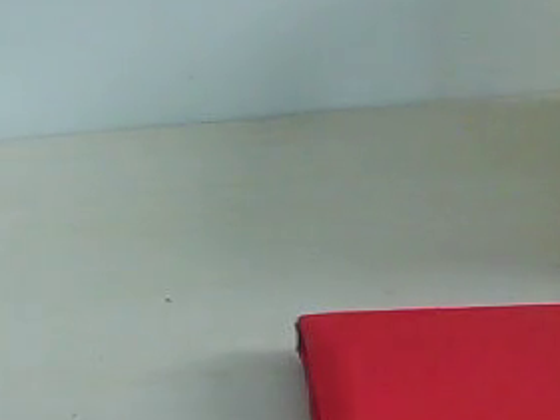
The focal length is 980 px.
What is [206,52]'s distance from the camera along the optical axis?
0.672m

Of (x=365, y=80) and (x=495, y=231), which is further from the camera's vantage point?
(x=365, y=80)

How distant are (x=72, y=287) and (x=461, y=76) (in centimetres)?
31.8

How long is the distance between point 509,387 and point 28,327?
232 mm

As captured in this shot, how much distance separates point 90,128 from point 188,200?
0.440 ft

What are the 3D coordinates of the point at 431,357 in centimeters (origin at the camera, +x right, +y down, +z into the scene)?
(6.3, 6.2, 42.3)

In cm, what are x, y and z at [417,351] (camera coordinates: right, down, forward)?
(5.7, 6.0, 42.5)

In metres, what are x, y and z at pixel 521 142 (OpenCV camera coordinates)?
(0.147, -0.041, 0.643)

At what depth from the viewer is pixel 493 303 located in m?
0.493

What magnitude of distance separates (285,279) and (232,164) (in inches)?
5.69

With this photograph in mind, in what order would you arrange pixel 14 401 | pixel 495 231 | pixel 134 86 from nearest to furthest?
pixel 14 401 < pixel 495 231 < pixel 134 86

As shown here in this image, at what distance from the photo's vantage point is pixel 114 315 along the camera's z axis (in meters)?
0.492

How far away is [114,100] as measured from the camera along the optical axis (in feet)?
2.250

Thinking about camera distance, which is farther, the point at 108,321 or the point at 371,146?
the point at 371,146

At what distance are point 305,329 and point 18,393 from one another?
136mm

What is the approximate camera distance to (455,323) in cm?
44.2

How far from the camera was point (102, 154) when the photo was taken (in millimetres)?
665

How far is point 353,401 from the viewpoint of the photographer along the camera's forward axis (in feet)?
1.309

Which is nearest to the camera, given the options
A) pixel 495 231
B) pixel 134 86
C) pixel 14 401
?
pixel 14 401

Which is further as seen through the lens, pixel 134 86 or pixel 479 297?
pixel 134 86

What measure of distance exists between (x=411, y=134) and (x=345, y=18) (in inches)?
3.47

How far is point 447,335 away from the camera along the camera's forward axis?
0.436 meters

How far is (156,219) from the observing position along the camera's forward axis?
1.909ft
